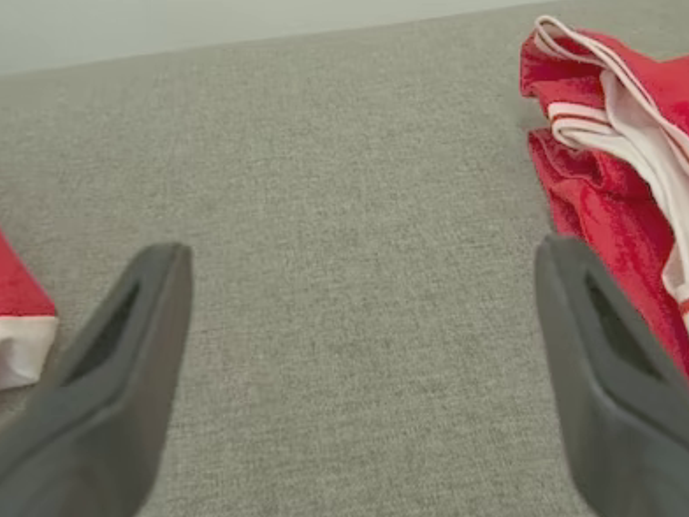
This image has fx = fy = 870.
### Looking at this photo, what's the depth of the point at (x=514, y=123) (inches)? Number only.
13.9

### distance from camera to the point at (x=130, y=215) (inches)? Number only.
12.5

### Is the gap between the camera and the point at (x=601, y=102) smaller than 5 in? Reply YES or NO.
NO.

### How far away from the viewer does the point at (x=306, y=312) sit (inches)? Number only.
10.5

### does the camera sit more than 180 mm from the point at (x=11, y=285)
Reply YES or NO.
YES.

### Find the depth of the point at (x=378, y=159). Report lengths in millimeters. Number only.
334

